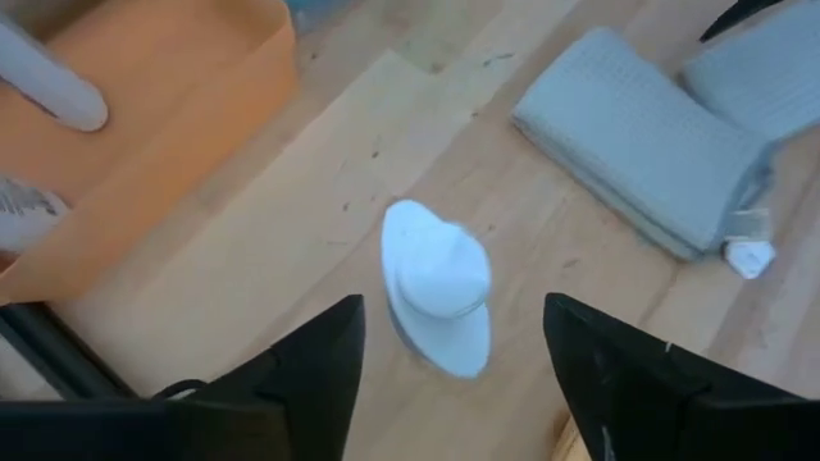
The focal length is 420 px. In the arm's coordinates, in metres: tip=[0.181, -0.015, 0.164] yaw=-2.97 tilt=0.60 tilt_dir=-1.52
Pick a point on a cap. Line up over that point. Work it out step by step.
Cap: pixel (437, 275)
Going straight down, the gripper lands at: (448, 308)
Gap right in the picture ≈ -0.004 m
Gap up in the picture ≈ 0.009 m
Picture right, in the arm's axes = (cos(yaw), sin(yaw)) = (cos(-2.97), sin(-2.97)) = (-0.985, -0.171)
Picture up, in the arm's axes = (-sin(yaw), cos(yaw)) = (0.171, -0.985)
Move = gap right * picture right + gap up * picture up = -0.004 * (-0.985, -0.171) + 0.009 * (0.171, -0.985) = (0.005, -0.008) m
Goal = tip + move = (0.181, -0.015) + (0.005, -0.008) = (0.186, -0.023) m
Length of the move = sqrt(0.005^2 + (-0.008)^2) = 0.009 m
Lined up to begin with (within 0.02 m)? 0.009 < 0.02, so yes
